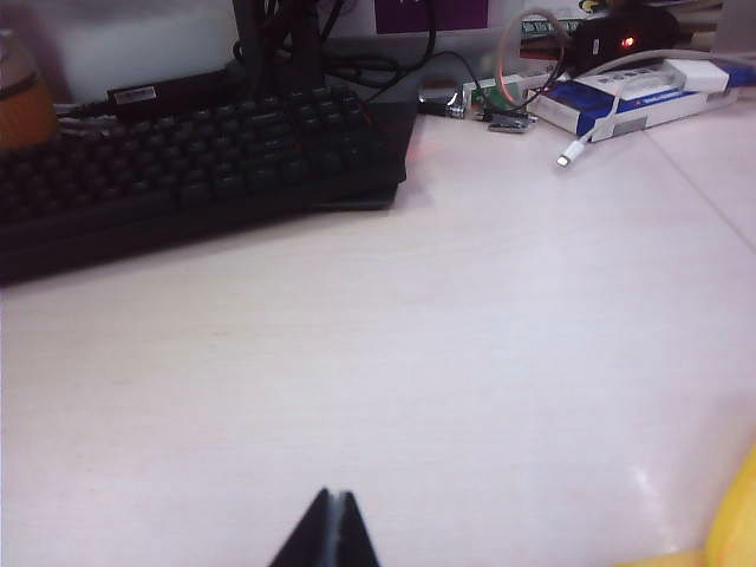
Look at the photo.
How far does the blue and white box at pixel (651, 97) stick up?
About 26 millimetres.

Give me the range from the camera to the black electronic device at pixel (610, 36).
About 552 millimetres.

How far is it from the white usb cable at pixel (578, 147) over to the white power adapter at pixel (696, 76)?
About 163 millimetres.

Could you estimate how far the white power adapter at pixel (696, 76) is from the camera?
About 500 millimetres.

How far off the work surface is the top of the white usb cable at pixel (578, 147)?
About 19 millimetres.

